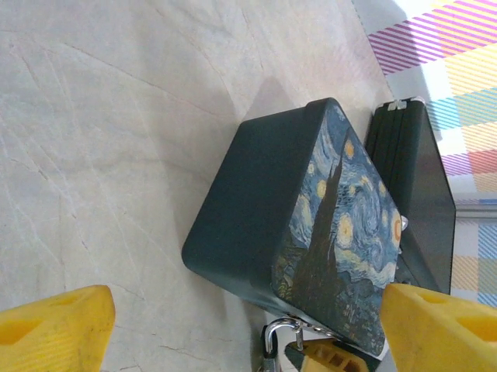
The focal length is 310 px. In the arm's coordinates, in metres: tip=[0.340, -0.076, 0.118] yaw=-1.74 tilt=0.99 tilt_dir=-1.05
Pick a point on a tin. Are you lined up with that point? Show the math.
Tin: at (311, 232)
Going straight down, the gripper lands at: (100, 269)
Gap right in the image: about 0.080 m
Gap up in the image: about 0.017 m
Image right, in the arm's axes = (cos(yaw), sin(yaw)) = (cos(-1.74), sin(-1.74)) = (-0.168, -0.986)
Image up, in the arm's axes = (-sin(yaw), cos(yaw)) = (0.986, -0.168)
Move = gap right * image right + gap up * image up = 0.080 * (-0.168, -0.986) + 0.017 * (0.986, -0.168) = (0.003, -0.082) m
New position = tip + move = (0.340, -0.076) + (0.003, -0.082) = (0.343, -0.158) m
Distance to move = sqrt(0.003^2 + (-0.082)^2) = 0.082 m
Lined up (within 0.02 m)? 0.082 >= 0.02, so no
